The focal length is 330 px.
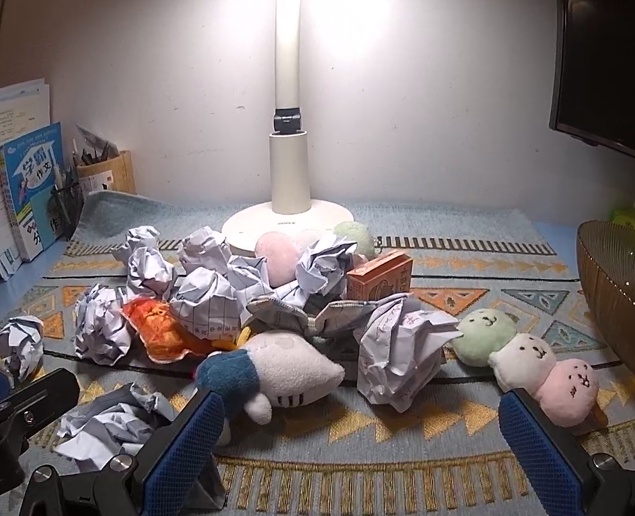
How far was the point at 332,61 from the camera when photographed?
378mm

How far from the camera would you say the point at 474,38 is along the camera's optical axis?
332 mm

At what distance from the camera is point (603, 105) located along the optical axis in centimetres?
24.8

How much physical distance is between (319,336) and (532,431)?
157mm

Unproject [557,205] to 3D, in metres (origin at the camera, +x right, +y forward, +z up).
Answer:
(0.375, 0.416, 0.096)

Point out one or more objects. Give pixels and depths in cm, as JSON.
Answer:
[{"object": "wall", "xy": [409, 51], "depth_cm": 35.9}, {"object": "lamp", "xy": [290, 78], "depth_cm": 33.5}]

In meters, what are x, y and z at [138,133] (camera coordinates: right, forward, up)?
(-0.288, 0.443, 0.203)

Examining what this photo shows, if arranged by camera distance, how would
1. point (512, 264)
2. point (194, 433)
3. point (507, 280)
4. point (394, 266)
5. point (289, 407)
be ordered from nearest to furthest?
point (194, 433), point (289, 407), point (394, 266), point (507, 280), point (512, 264)

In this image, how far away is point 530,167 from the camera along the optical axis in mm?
401

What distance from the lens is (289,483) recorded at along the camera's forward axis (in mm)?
136

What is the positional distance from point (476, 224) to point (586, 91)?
241mm

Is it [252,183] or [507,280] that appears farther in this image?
[252,183]

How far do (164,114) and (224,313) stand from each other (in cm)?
38.6

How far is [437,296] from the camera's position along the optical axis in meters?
0.272

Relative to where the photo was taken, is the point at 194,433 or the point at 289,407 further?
the point at 289,407

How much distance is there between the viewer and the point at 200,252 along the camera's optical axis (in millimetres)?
268

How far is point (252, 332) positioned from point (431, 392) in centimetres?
12.6

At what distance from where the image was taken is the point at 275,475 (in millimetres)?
141
